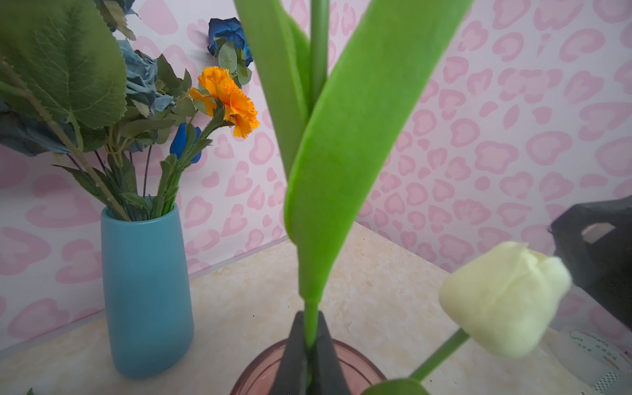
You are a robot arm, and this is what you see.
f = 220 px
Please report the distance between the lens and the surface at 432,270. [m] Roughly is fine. Roughly 0.62 meters.
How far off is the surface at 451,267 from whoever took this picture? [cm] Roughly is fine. Roughly 68 centimeters.
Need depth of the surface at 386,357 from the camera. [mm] Roughly 376 millimeters.
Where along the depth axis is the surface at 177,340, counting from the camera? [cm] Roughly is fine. Roughly 30 centimeters.
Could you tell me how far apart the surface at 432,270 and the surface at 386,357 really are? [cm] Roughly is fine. Roughly 33 centimeters.
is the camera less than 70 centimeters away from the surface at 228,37 Yes.
